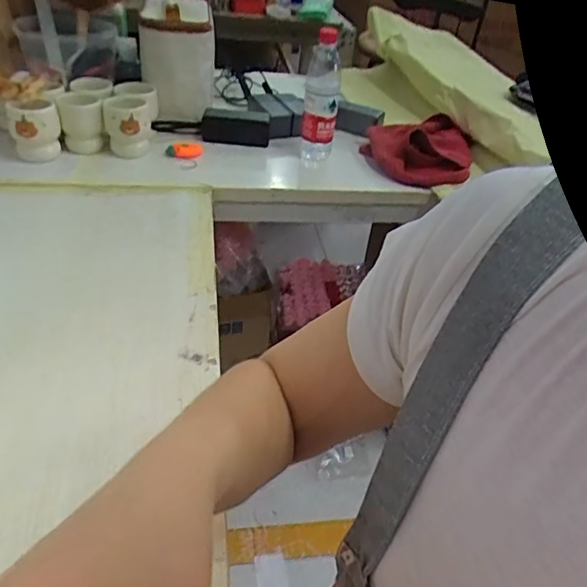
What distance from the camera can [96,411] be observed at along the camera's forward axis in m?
0.483

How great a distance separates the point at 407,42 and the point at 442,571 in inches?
51.60

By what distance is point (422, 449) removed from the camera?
0.810 ft

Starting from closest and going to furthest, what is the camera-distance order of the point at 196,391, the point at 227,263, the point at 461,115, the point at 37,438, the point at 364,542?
the point at 364,542 < the point at 37,438 < the point at 196,391 < the point at 461,115 < the point at 227,263

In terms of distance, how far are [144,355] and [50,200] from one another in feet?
1.201

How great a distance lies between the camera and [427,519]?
0.240 metres

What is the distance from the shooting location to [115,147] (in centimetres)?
89.6

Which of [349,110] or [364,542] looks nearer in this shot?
[364,542]

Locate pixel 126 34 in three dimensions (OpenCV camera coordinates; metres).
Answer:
(-0.351, -0.544, 1.101)

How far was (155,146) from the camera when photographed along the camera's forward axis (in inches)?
36.75

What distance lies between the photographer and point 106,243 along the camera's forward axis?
27.73 inches

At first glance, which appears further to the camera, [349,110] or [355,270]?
[355,270]

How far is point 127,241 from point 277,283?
79.3 centimetres

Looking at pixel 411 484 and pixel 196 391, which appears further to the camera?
pixel 196 391

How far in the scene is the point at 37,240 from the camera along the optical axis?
2.231ft

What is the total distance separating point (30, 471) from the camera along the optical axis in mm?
427

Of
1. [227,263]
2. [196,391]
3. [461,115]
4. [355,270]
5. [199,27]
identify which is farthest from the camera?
[355,270]

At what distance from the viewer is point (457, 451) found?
0.233 metres

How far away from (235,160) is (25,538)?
2.358 feet

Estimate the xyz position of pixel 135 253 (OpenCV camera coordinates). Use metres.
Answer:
(-0.209, -0.053, 0.693)

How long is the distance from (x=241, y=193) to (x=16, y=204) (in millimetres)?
339

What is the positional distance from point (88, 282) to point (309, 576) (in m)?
0.802

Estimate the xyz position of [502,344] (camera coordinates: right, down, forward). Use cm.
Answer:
(9.0, 2.2, 22.6)
